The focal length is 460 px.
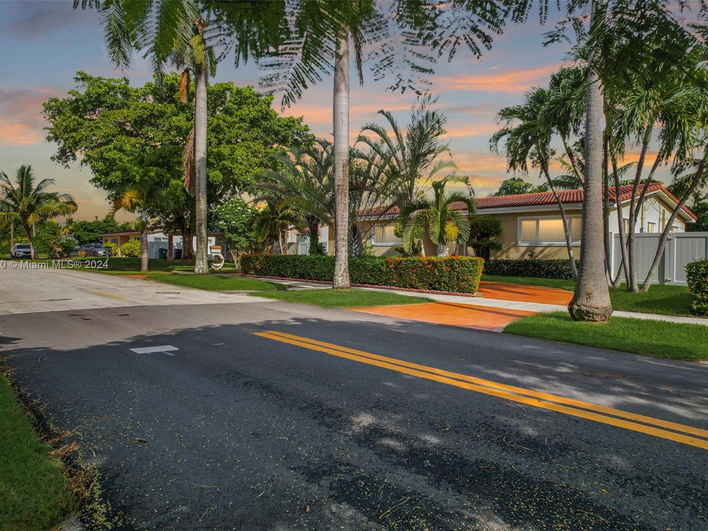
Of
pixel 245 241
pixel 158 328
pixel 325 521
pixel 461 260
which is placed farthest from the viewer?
pixel 245 241

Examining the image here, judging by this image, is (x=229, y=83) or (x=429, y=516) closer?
(x=429, y=516)

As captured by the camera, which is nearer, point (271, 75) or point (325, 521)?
point (271, 75)

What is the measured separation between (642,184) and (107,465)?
105ft

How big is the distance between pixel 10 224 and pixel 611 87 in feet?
177

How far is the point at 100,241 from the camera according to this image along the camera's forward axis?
6948cm

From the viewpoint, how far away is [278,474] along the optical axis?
2.89 m

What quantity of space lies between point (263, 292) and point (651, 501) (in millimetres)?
13841

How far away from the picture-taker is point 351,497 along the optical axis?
2629 mm

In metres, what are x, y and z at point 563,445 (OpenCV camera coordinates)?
(1.53, 1.31, 3.41)

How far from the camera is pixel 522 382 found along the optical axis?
202 inches

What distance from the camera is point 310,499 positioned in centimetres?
260

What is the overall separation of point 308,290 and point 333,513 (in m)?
13.3

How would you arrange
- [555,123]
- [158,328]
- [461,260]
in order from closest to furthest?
[158,328]
[555,123]
[461,260]

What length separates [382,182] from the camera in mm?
17736

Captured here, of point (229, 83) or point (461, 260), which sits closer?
point (461, 260)

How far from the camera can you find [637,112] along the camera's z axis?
431cm

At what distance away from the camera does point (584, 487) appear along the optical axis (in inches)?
109

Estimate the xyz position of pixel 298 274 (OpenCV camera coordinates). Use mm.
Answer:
(-2571, 431, 21467)

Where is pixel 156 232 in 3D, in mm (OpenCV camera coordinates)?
(-23404, -3850, 54497)

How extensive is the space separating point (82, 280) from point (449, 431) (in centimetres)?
2033

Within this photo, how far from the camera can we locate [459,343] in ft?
24.3

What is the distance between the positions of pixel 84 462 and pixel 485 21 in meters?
3.43
